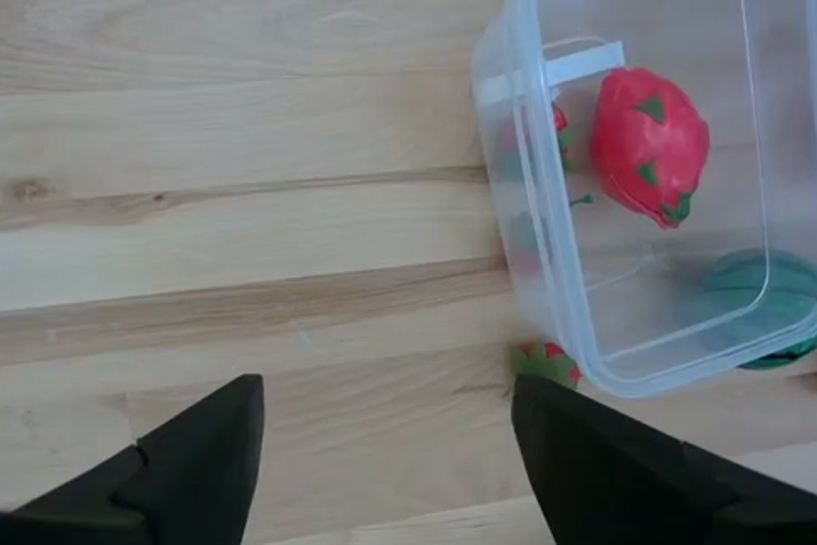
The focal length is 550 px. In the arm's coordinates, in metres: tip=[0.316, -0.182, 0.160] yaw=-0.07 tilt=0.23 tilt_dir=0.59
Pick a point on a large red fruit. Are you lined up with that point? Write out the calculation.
Large red fruit: at (651, 128)
Where the gripper would land: (303, 279)
Gap right in the picture ≈ 0.148 m
Gap up in the picture ≈ 0.070 m
Picture right, in the arm's axes = (cos(yaw), sin(yaw)) = (cos(-0.07), sin(-0.07)) = (0.998, -0.070)
Picture up, in the arm's axes = (-sin(yaw), cos(yaw)) = (0.070, 0.998)
Move = gap right × picture right + gap up × picture up = 0.148 × (0.998, -0.070) + 0.070 × (0.070, 0.998) = (0.153, 0.060) m
Target = tip + move = (0.316, -0.182) + (0.153, 0.060) = (0.469, -0.122) m
Length of the move = √(0.153² + 0.060²) = 0.164 m
Lined up (within 0.02 m)? 0.164 ≥ 0.02, so no
